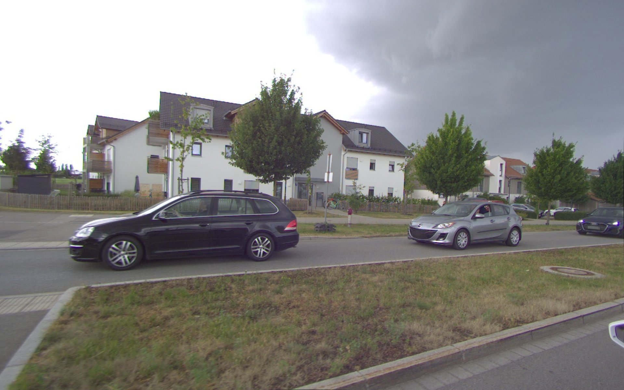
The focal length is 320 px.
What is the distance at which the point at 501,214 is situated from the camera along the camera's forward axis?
1059 cm

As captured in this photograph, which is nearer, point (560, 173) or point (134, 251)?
point (134, 251)

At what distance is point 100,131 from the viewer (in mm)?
40192

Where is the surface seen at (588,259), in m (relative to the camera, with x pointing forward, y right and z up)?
(7.85, 6.72, -1.47)

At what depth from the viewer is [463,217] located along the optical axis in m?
9.75

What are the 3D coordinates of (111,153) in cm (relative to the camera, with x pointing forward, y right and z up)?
(3434, -2181, 448)

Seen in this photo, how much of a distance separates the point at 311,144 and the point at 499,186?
180ft

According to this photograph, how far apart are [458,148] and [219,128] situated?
18866mm

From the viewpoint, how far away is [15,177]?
32.4m

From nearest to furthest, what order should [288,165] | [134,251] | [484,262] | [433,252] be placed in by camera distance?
[134,251] → [484,262] → [433,252] → [288,165]

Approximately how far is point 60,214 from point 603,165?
44103 millimetres

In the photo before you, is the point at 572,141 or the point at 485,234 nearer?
the point at 485,234

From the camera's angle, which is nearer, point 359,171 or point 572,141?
point 572,141

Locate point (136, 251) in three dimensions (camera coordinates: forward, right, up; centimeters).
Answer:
(580, -322, -94)

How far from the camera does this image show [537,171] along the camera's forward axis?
84.1 ft

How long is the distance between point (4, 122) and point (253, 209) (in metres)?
20.3

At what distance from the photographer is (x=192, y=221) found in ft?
20.4

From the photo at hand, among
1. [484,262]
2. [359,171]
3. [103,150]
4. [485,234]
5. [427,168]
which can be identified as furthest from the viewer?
[103,150]

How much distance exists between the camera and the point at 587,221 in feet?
52.2

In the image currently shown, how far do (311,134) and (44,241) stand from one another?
406 inches

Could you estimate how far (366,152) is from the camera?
115 feet

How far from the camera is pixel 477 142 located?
18950 mm

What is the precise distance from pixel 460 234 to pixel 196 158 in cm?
2286
